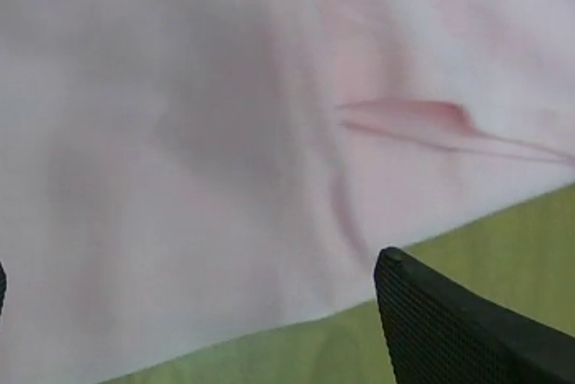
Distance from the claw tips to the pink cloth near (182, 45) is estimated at 102 mm.
